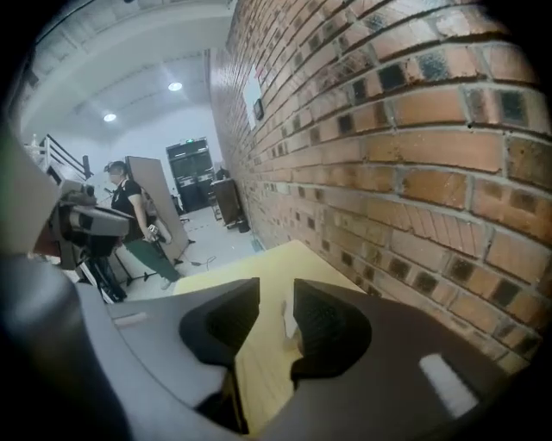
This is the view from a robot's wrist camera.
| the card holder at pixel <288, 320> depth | 26 cm |
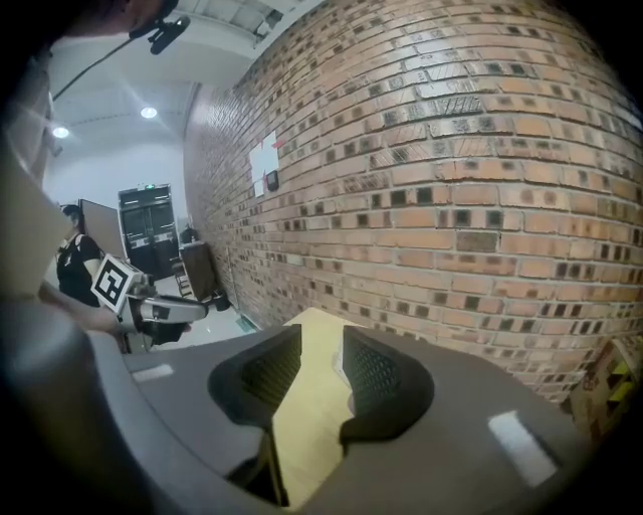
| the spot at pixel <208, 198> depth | 171 cm |
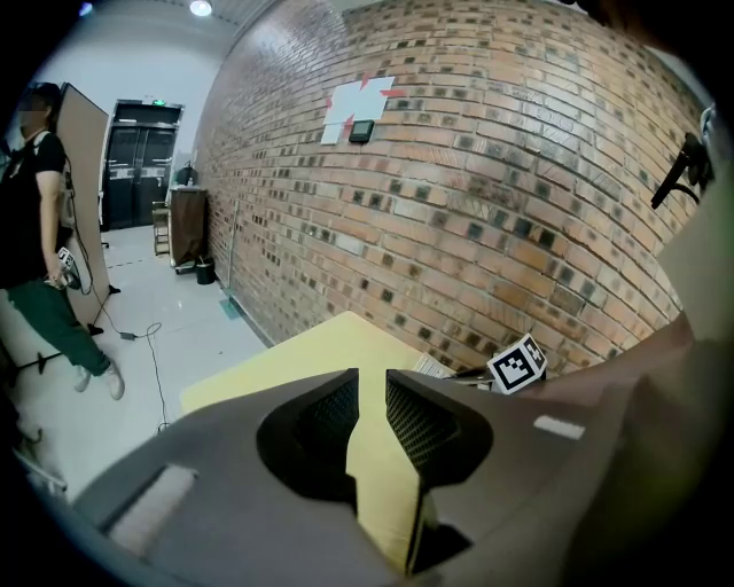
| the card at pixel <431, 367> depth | 36 cm |
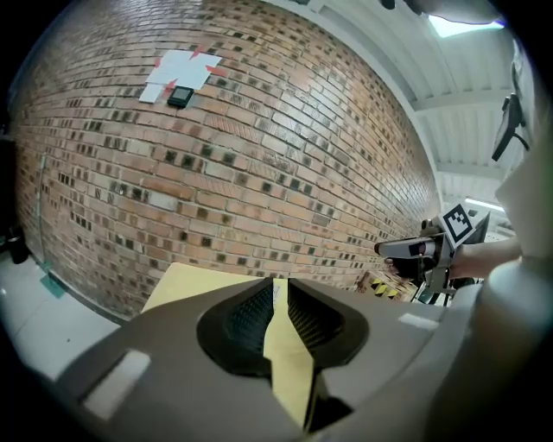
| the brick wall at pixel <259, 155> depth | 50 cm |
